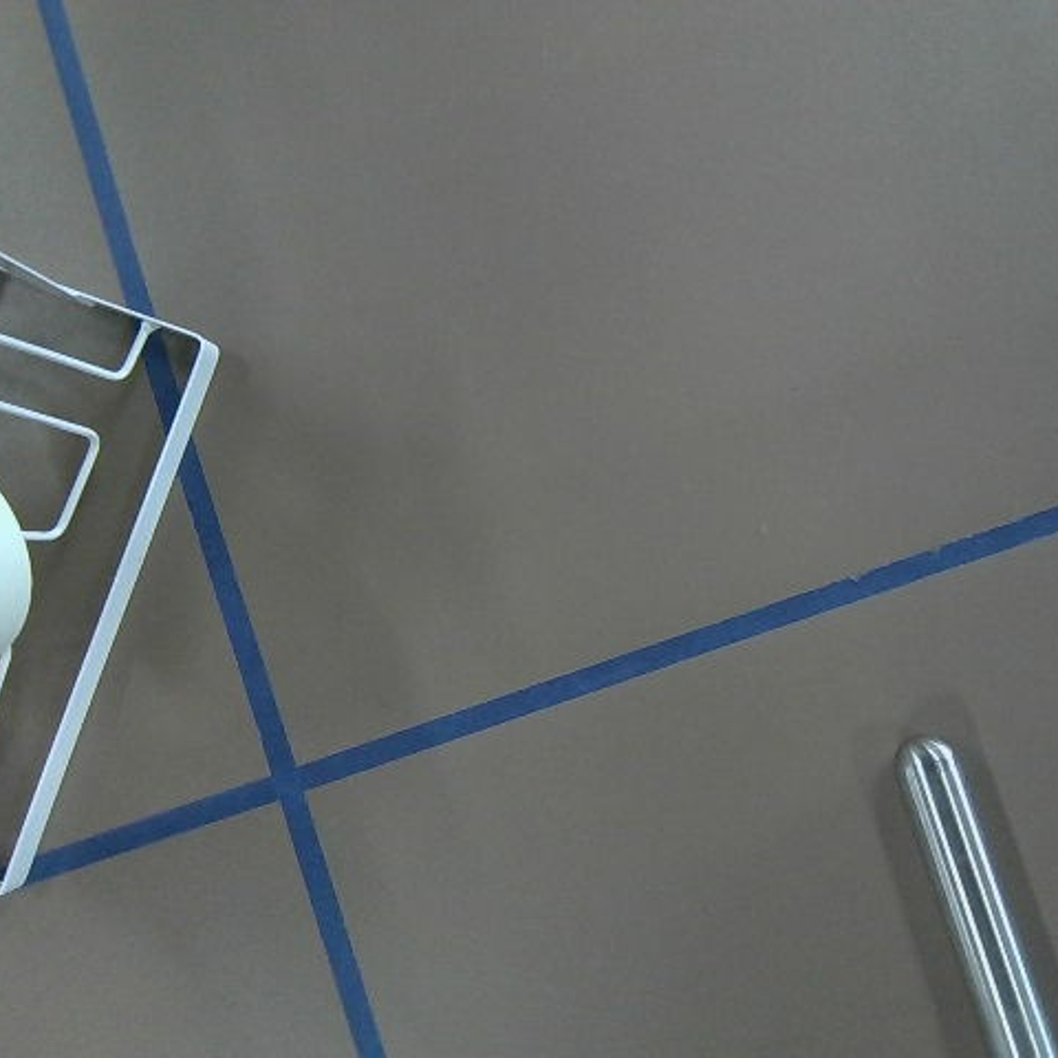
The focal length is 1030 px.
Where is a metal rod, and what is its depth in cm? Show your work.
Location: (926, 765)
Opposite edges: (947, 911), (1001, 893)
Size in the image = √((1001 - 947)² + (911 - 893)²) = 57 px
Real size ≈ 2.1 cm
Depth = focal length · real size / size in the image = 1030 · 2.1 / 57 = 37.9 cm
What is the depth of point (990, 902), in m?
0.376
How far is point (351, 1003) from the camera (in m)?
0.390
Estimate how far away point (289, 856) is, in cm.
39.4
